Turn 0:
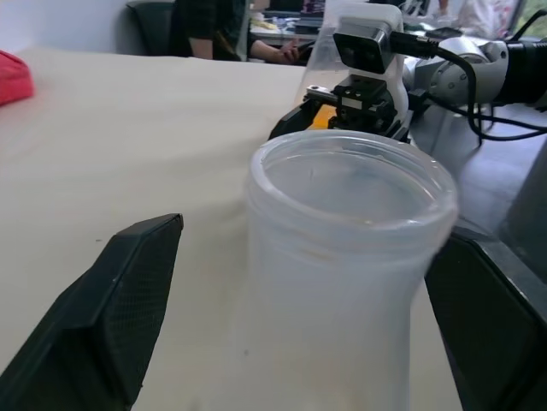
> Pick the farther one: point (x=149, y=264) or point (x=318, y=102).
point (x=318, y=102)
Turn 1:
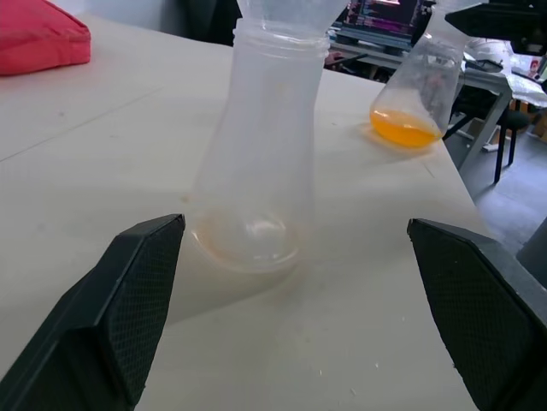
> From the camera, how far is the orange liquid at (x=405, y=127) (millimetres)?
415
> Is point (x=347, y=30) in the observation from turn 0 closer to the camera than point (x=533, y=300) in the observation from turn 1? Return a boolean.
false
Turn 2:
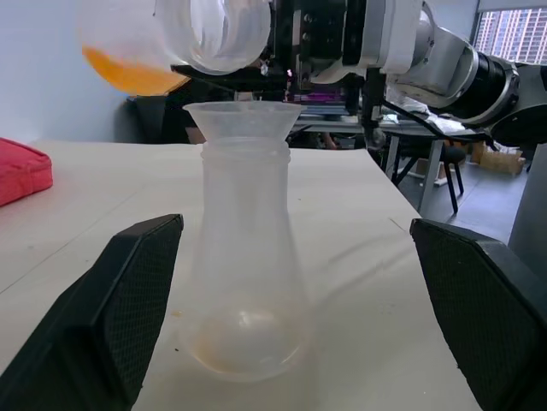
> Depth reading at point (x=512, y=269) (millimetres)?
65
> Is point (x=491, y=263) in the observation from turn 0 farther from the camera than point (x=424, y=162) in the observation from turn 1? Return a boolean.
false
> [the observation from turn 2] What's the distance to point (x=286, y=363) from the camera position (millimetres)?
202
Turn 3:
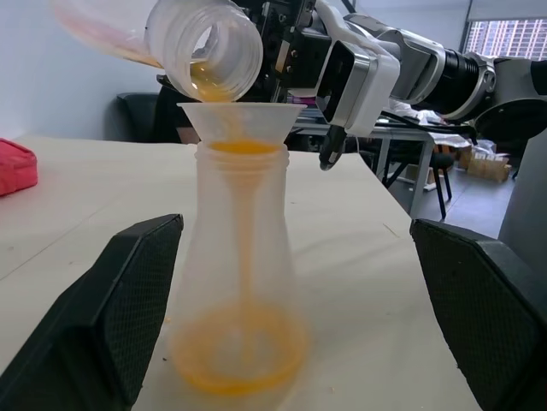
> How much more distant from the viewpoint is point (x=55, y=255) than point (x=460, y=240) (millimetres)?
238
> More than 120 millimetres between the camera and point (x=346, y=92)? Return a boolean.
true
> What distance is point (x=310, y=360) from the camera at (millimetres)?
207
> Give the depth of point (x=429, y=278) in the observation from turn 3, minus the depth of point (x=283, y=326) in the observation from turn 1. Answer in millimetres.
-81
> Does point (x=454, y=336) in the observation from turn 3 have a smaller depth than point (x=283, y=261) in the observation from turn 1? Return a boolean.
true
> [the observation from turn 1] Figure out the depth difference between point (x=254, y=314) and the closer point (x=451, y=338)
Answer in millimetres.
95
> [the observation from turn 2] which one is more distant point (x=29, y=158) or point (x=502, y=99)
point (x=29, y=158)
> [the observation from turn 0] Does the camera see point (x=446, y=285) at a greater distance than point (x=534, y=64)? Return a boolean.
false
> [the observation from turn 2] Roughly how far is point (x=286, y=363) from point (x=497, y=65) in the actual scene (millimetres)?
301
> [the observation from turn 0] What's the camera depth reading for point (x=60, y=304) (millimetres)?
59
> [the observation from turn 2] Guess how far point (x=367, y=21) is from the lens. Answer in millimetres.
192
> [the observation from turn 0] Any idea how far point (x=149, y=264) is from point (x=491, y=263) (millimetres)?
72
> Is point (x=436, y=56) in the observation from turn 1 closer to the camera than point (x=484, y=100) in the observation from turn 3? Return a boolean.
false
